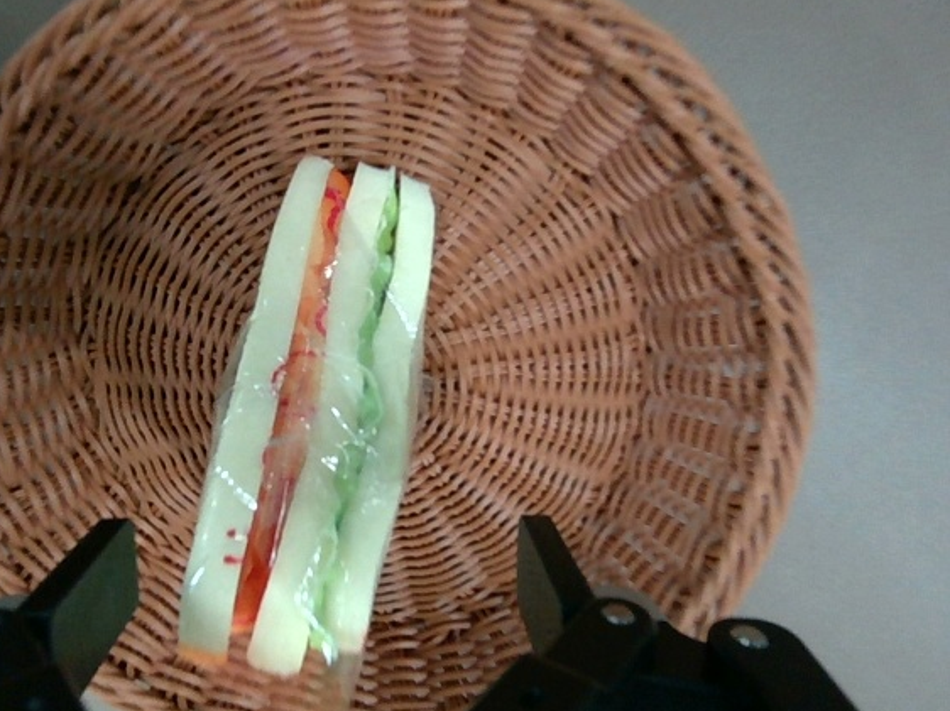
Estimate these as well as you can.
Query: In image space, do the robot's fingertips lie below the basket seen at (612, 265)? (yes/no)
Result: yes
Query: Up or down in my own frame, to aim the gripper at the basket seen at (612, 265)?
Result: up
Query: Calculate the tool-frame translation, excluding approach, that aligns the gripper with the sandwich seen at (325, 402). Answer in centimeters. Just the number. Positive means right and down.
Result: (-1.1, -3.1)
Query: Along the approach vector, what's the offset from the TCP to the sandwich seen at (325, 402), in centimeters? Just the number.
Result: 1.1
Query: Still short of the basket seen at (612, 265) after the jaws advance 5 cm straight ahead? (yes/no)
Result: yes
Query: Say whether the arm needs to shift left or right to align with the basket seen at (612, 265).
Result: right
